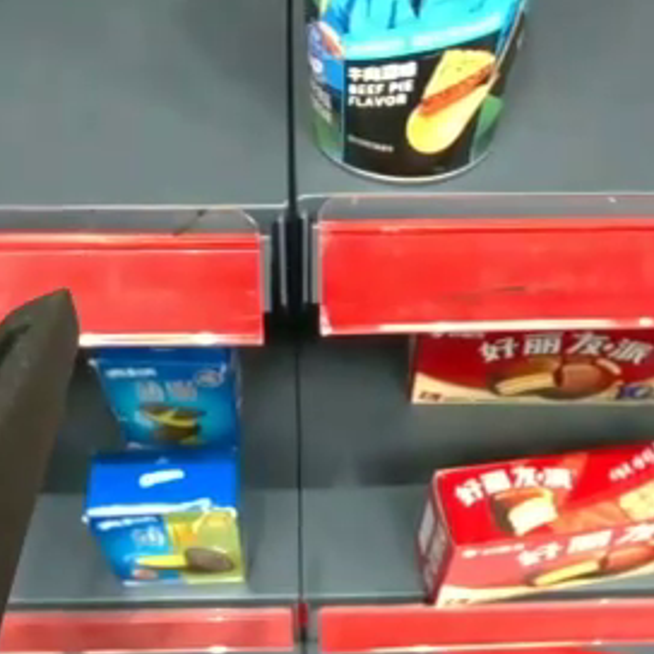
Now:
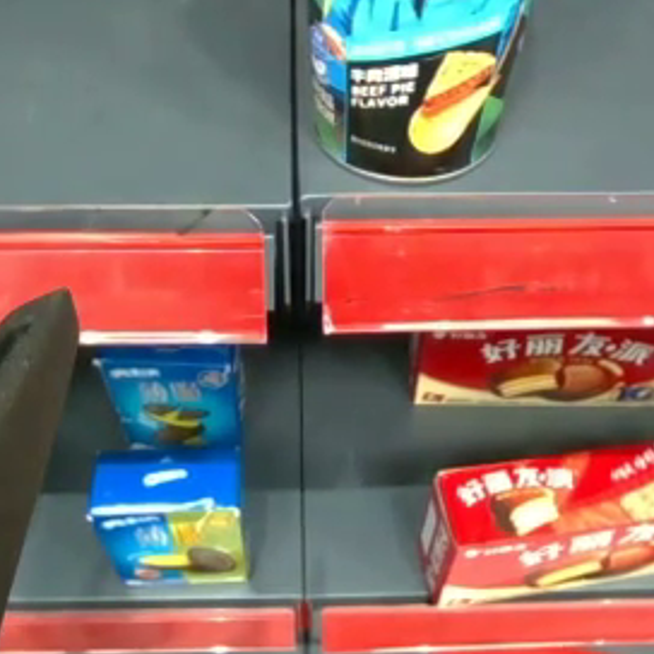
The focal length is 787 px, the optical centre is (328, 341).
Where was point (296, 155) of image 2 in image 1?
[293, 154]
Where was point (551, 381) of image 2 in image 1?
[549, 379]
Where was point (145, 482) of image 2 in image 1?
[141, 482]
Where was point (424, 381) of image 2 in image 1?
[421, 380]
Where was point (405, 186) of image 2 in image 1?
[402, 186]
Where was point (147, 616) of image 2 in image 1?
[145, 617]
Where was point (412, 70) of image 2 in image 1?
[410, 69]
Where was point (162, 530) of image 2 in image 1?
[158, 530]
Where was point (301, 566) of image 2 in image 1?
[299, 566]
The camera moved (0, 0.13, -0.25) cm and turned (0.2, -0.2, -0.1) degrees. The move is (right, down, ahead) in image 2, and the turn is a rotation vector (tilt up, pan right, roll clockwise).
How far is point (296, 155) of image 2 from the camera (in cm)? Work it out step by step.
Same point in image 1: (293, 154)
Lens distortion: small
Corrected for the turn = (293, 154) rotated by (-0.2, 0.2, 0.1) degrees = (296, 157)
Shift in y = 157 - 155 = 2 px, too small to triangulate
Estimated depth ~ 27.6 cm
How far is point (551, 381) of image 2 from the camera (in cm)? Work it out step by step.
Same point in image 1: (549, 379)
Lens distortion: small
Corrected for the turn = (549, 379) rotated by (-0.2, 0.2, 0.1) degrees = (552, 382)
Shift in x = 552 - 551 = 1 px, too small to triangulate
Estimated depth ~ 59.1 cm
